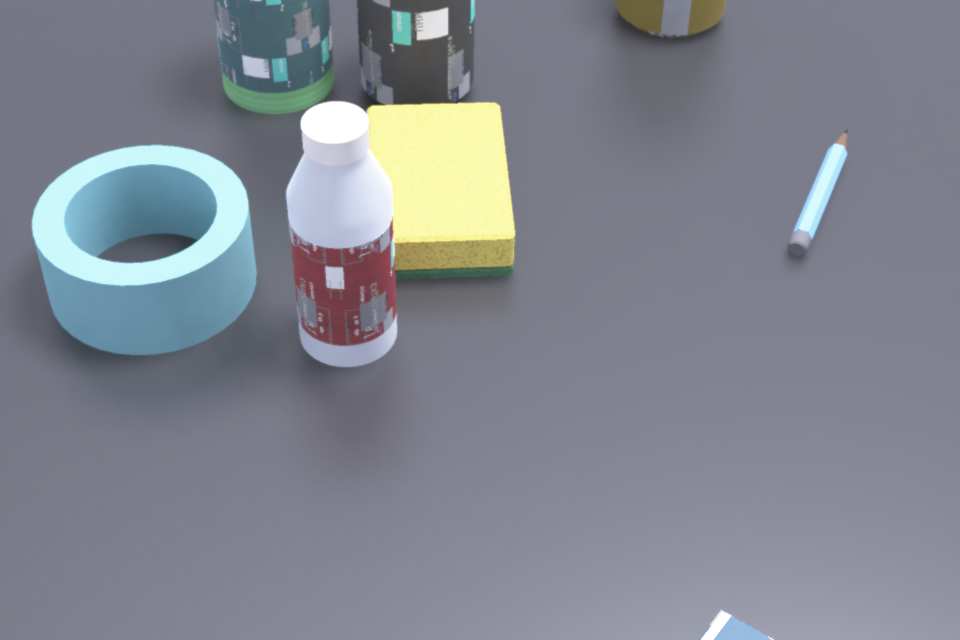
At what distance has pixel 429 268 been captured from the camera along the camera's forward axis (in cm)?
81.8

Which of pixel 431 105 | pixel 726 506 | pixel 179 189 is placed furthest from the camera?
pixel 431 105

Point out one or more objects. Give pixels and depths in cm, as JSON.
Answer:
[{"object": "sponge", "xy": [446, 188], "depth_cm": 83.2}]

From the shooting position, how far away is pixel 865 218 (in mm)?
864

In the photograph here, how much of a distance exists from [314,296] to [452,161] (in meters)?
0.139

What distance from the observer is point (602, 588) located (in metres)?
0.686

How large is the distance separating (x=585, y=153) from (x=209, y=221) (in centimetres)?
22.1

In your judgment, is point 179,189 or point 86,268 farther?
point 179,189

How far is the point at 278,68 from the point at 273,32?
25 mm

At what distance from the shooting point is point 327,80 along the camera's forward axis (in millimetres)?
932

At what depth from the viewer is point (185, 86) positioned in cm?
94.1

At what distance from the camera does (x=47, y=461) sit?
733mm

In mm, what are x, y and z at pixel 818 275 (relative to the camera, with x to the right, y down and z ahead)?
(179, -24, 831)

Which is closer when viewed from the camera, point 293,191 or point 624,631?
point 624,631

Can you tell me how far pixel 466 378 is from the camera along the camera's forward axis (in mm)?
774

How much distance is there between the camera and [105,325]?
770 mm

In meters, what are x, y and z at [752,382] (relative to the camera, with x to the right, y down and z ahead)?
(0.135, 0.031, 0.775)

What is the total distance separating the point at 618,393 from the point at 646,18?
1.000 feet
